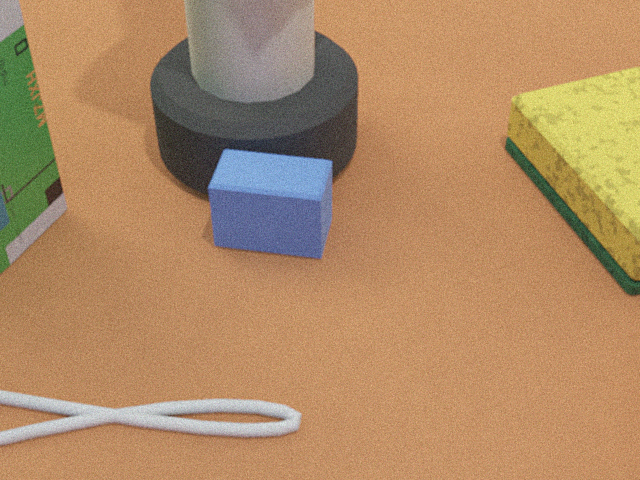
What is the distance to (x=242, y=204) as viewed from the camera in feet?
1.061

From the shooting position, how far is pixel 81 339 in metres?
0.309

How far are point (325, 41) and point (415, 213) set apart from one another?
7.4 centimetres

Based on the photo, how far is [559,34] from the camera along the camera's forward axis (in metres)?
0.440

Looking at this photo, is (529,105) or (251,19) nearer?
(251,19)

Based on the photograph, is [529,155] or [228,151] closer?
[228,151]

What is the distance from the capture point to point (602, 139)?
341 mm

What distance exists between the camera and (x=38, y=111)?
32.3 centimetres

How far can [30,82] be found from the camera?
31.5 centimetres

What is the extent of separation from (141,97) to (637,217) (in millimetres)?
202

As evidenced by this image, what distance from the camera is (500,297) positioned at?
12.64 inches

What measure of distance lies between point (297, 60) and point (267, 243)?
63 millimetres

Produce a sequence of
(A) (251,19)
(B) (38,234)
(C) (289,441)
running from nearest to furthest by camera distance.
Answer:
1. (C) (289,441)
2. (A) (251,19)
3. (B) (38,234)

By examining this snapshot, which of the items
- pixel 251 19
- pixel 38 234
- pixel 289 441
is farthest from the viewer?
pixel 38 234

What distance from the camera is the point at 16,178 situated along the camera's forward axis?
322 mm

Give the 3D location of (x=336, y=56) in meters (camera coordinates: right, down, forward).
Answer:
(0.006, -0.067, 0.363)

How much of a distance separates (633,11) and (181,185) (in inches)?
9.00

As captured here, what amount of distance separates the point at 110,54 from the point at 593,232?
22.0 cm

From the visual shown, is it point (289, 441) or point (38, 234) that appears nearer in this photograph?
point (289, 441)

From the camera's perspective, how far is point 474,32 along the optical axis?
0.442 metres

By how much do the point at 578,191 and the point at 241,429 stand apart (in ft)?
0.457

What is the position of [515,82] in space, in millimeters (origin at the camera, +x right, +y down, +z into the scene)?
(81, -65, 412)

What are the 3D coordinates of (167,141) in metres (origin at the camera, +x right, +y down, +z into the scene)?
(-0.054, -0.035, 0.353)
